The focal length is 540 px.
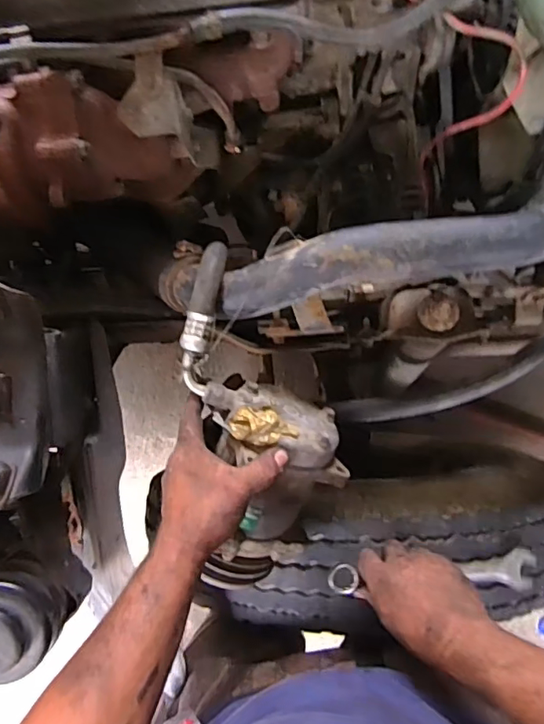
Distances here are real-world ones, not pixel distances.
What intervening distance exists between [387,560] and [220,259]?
1.165 feet

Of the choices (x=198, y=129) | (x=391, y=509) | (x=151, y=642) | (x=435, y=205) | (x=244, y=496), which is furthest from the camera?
(x=435, y=205)

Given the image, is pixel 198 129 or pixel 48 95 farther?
pixel 198 129

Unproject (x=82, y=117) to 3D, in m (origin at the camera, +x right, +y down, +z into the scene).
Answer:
(-0.175, -0.223, 0.493)

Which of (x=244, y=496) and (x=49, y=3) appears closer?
(x=244, y=496)

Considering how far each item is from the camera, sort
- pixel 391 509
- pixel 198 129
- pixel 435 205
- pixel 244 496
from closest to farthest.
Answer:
pixel 244 496, pixel 198 129, pixel 391 509, pixel 435 205

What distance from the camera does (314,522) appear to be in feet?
2.15

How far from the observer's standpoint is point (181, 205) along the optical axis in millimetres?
640

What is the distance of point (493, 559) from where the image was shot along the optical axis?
25.53 inches

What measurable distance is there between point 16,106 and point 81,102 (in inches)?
2.39

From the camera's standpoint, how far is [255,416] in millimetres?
500

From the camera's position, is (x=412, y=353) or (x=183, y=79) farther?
(x=412, y=353)

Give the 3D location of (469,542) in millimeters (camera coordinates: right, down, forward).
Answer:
(235, 217, 648)

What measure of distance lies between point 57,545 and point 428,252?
0.47 meters

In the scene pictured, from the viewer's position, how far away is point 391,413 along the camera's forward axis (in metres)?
0.63

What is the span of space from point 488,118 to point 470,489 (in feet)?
1.43

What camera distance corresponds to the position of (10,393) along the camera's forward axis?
491mm

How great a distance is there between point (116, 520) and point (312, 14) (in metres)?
0.57

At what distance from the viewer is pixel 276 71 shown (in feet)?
1.92

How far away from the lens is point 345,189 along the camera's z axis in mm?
706

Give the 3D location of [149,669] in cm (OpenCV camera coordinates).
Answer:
(-9.6, 23.9, 40.4)

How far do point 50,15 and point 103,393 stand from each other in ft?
1.25

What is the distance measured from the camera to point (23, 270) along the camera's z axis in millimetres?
752
